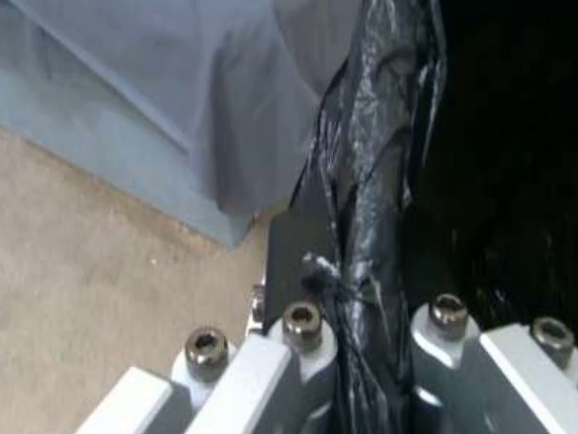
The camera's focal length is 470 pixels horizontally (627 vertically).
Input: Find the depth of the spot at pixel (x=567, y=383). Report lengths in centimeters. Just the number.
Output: 7.4
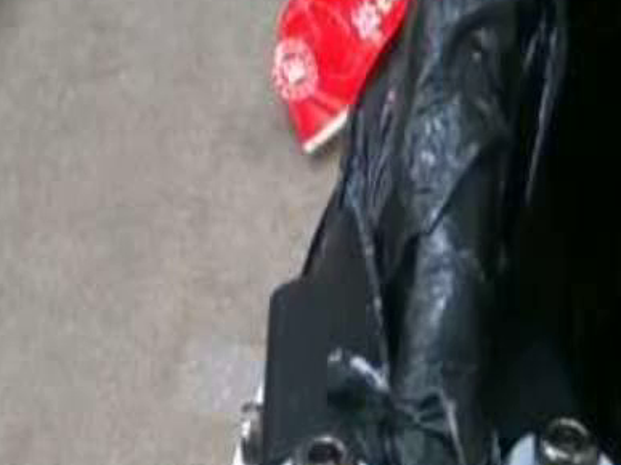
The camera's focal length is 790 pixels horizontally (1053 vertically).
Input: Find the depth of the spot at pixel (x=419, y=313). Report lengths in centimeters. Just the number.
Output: 11.0
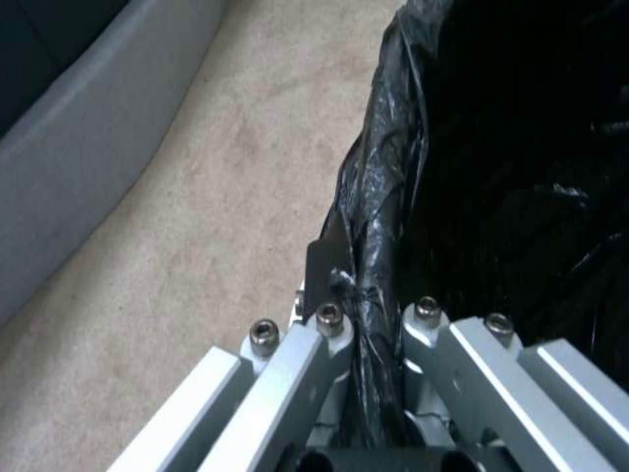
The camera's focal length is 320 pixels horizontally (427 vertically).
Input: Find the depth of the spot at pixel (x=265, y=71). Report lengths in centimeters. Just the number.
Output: 77.9
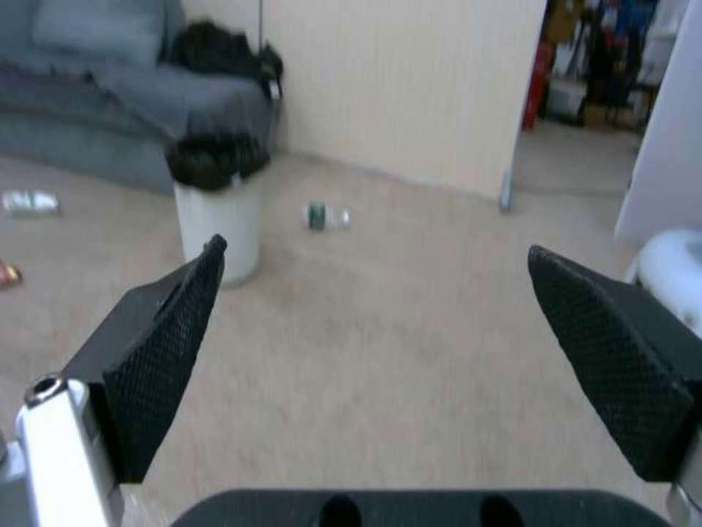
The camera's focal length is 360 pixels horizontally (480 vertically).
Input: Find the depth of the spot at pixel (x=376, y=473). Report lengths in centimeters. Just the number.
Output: 58.6
